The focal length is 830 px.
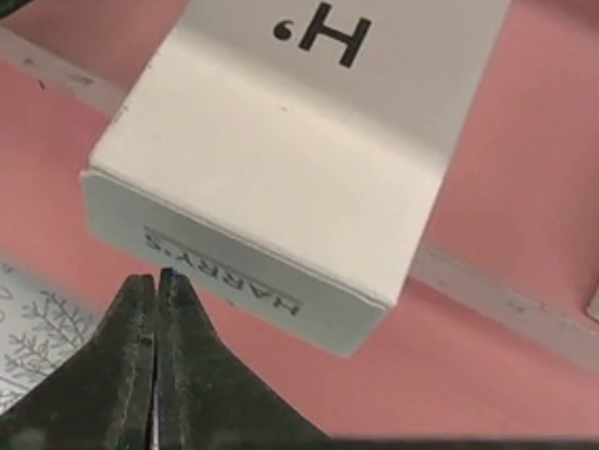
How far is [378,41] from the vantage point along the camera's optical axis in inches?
6.16

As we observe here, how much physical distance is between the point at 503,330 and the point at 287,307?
22.5 centimetres

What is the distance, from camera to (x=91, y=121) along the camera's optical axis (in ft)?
1.193

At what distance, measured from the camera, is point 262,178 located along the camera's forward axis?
0.462ft

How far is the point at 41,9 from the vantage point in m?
0.186

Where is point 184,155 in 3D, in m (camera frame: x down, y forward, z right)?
(-0.012, 0.140, -0.020)

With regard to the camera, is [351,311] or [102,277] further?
[102,277]

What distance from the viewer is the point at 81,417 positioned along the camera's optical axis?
0.083 meters

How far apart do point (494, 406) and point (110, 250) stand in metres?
0.165

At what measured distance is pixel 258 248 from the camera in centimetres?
13.7

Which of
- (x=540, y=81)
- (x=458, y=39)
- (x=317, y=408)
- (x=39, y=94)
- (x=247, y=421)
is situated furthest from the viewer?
(x=39, y=94)

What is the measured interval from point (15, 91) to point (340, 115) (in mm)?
257

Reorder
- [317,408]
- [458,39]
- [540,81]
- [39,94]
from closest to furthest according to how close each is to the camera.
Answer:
[458,39]
[540,81]
[317,408]
[39,94]

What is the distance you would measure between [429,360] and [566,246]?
0.171m

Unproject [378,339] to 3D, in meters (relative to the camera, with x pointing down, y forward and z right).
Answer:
(0.046, 0.347, 0.031)

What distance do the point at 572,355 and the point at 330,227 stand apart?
0.076 metres

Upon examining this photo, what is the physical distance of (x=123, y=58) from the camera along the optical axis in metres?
0.185

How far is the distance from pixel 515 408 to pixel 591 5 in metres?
0.182

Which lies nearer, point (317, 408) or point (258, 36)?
point (258, 36)

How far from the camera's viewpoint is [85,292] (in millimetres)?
333

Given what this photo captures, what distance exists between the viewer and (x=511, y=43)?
20.5cm

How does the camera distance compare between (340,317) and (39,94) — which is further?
(39,94)

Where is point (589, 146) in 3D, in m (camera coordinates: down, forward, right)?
(-0.018, 0.196, 0.064)
